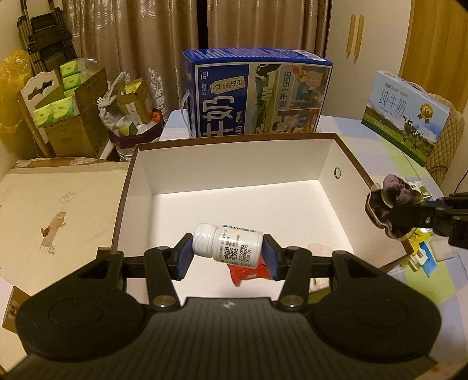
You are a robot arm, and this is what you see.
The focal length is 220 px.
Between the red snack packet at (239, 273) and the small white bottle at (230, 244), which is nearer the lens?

The small white bottle

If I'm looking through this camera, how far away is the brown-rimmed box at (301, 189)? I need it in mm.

About 419 mm

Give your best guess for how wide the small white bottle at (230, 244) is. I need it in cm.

About 2.5 cm

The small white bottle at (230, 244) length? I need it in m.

About 0.045 m

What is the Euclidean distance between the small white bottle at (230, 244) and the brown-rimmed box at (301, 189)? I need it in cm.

About 31.7 cm

